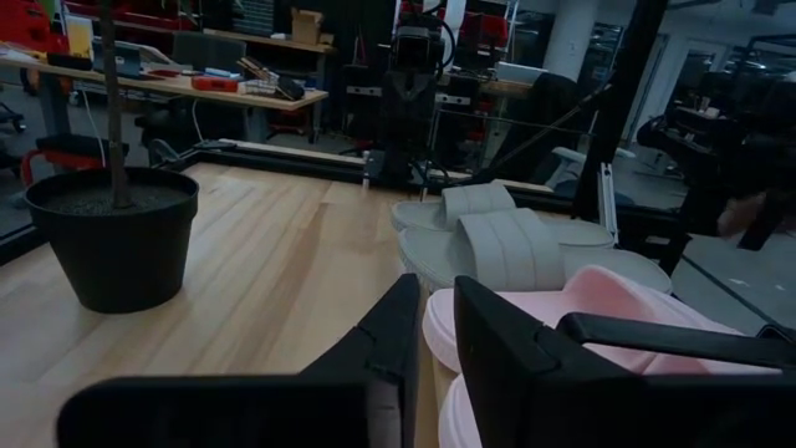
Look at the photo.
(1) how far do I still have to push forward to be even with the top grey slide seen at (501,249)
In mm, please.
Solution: 223 mm
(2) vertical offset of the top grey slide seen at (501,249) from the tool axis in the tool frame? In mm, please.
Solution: down 80 mm
